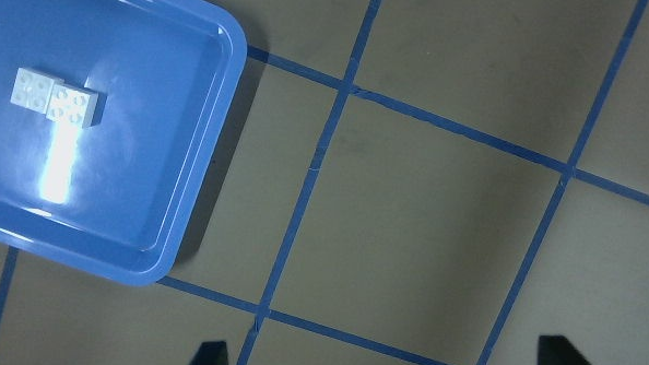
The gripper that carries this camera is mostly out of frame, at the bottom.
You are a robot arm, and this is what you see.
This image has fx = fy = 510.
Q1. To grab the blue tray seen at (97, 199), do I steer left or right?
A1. Left

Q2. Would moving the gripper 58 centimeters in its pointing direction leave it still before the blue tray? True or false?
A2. False

